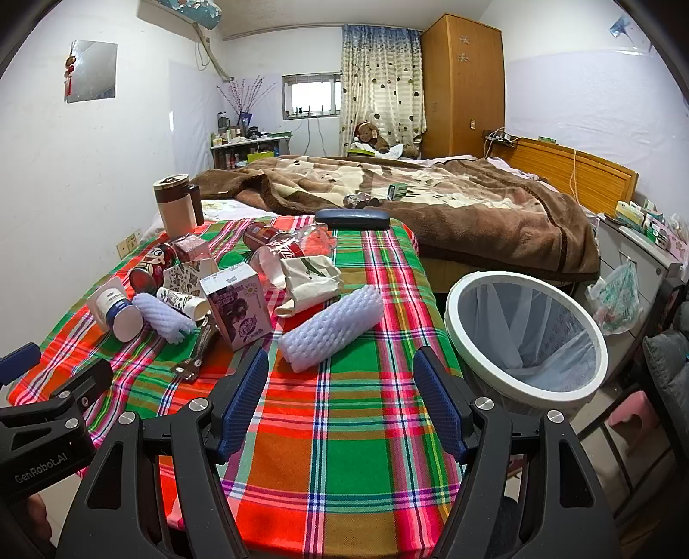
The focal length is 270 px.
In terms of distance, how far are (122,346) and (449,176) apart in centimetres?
164.7

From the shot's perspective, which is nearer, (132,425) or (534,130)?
(132,425)

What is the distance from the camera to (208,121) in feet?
6.448

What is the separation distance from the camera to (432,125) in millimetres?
2099

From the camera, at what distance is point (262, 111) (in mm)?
2301

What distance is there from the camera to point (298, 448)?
0.159 metres

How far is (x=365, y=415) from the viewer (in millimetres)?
184

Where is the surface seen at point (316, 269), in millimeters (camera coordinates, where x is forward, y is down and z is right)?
(295, -18, -23)

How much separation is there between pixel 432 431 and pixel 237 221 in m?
0.549

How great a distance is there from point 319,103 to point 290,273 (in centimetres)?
285.8

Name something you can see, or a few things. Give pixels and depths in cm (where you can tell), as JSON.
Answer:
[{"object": "wooden wardrobe", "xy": [460, 86], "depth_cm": 152.9}, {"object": "window", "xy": [310, 94]}, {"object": "bed", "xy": [430, 206], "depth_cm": 76.7}]

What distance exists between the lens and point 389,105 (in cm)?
225.6

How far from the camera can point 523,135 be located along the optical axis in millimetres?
1438

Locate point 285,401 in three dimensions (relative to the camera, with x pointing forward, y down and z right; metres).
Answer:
(0.195, 0.093, -0.041)

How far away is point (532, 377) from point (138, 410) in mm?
525

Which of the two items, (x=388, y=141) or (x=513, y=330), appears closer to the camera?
(x=513, y=330)

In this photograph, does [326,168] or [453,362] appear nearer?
[453,362]

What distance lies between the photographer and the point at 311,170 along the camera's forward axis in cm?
119.3
